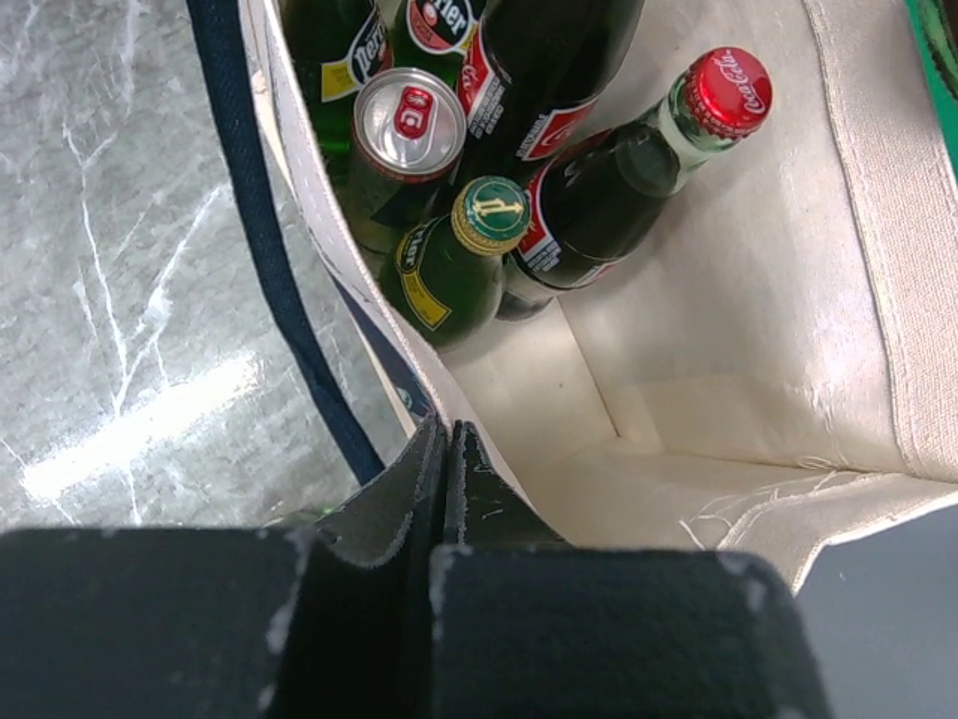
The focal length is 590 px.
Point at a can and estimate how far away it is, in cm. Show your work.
Position in the image: (407, 122)
Edges: (352, 157), (452, 167)
Size in the image = sqrt((452 - 352)^2 + (167 - 157)^2) = 100 px
Physical size: about 4.6 cm
Depth = focal length * physical size / size in the image = 590 * 4.6 / 100 = 27.1 cm
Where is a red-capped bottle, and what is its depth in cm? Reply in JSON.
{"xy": [726, 93], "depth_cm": 17.2}
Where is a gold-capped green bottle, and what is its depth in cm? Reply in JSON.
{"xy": [488, 214], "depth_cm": 21.2}
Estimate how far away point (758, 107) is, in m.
0.17
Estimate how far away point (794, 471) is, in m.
0.23
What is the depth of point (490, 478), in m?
0.10
